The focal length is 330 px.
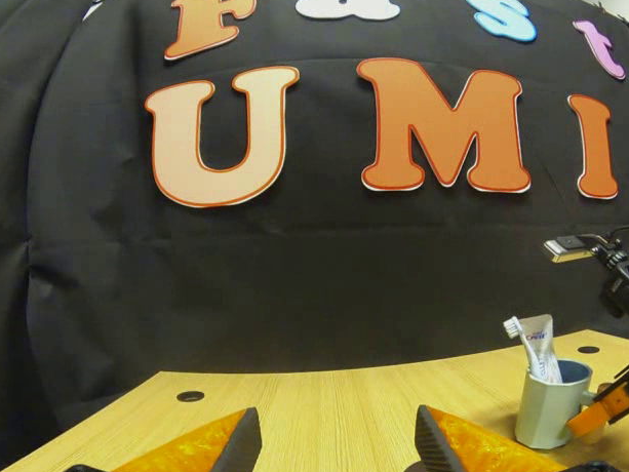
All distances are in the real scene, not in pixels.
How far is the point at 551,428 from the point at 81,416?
861mm

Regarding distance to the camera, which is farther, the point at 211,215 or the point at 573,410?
the point at 211,215

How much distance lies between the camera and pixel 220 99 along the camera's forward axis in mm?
602

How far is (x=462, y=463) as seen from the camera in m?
0.07

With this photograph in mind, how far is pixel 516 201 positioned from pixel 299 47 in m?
0.59

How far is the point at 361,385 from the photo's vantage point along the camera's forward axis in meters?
0.56

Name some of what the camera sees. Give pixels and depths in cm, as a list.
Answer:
- cup (546, 402): 25.8 cm

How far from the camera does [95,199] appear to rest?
1.910ft

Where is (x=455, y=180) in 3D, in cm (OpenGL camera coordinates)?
(27.5, 13.2, -60.3)

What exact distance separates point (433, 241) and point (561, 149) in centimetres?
43.7

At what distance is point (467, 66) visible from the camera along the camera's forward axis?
1.956ft

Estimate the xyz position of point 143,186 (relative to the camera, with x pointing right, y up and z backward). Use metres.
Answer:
(-0.356, 0.126, -0.613)

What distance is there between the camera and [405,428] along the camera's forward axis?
0.39 meters

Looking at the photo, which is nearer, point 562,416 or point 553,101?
point 562,416

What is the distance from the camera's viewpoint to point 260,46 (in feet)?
1.96

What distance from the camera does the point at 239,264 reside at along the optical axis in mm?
613

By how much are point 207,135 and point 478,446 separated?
661 millimetres
